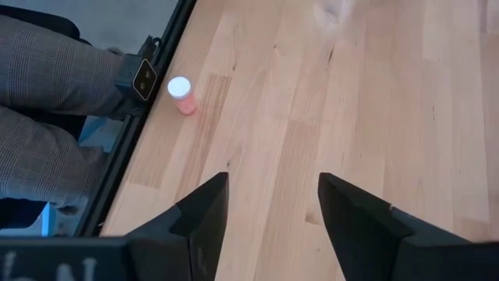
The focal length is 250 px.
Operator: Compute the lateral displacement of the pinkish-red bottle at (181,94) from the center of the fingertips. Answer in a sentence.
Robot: The side offset from the fingertips to the pinkish-red bottle at (181,94) works out to 3.6 in to the left.
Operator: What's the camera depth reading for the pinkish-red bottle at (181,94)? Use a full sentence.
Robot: The distance from the camera to the pinkish-red bottle at (181,94) comes out to 11.6 in.
